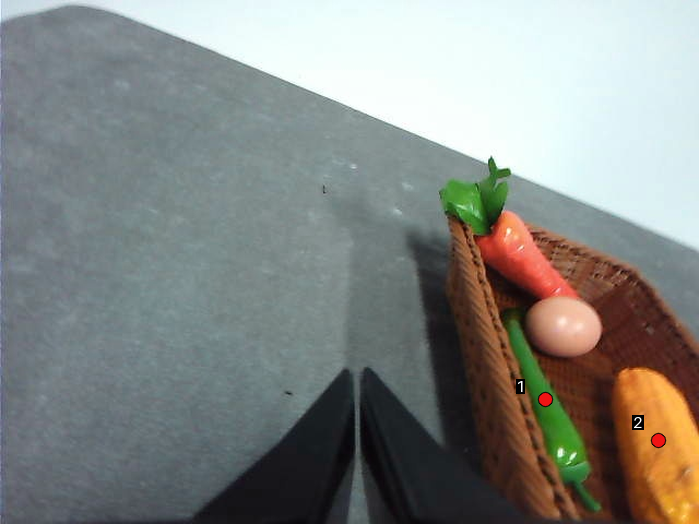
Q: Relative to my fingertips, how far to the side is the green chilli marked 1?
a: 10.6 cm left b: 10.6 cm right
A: b
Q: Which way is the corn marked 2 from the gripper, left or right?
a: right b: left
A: a
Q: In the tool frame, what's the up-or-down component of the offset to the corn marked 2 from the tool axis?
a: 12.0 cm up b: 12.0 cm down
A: b
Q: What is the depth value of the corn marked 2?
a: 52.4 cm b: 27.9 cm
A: b
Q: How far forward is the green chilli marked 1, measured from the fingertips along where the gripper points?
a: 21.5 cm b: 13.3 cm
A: b
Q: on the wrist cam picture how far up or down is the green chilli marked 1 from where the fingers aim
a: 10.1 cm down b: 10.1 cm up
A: a
